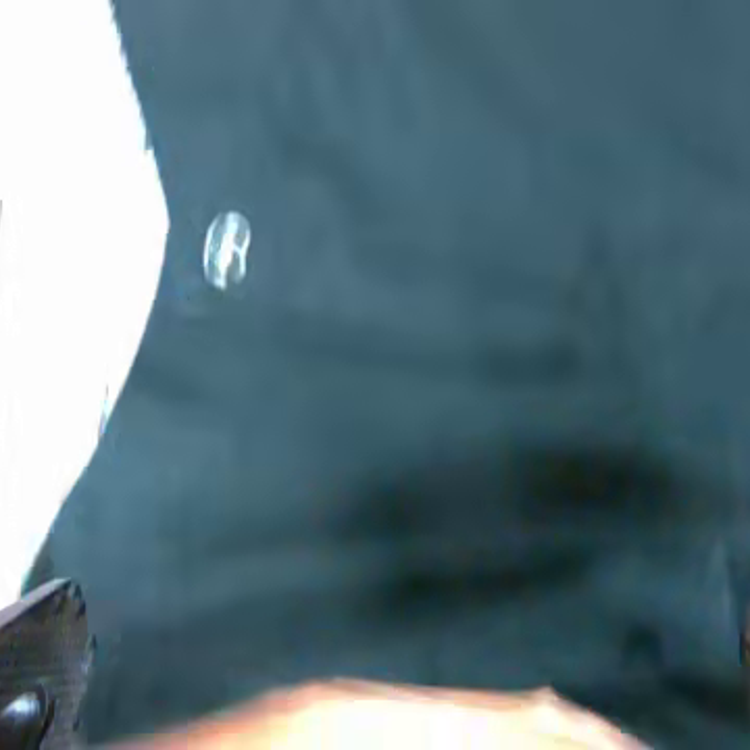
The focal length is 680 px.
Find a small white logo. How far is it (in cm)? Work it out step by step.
Location: (228, 248)
Endpoints: (221, 290), (231, 212)
Span in pixels = sqrt((231 - 221)**2 + (290 - 212)**2) = 79 px
Physical span ~ 3.0 cm
Distance = focal length * physical span / span in pixels = 680 * 3.0 / 79 = 25.8 cm
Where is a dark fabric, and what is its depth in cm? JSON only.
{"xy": [590, 357], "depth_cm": 31.0}
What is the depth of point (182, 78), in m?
0.23
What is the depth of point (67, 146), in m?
0.23
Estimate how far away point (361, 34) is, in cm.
24.2
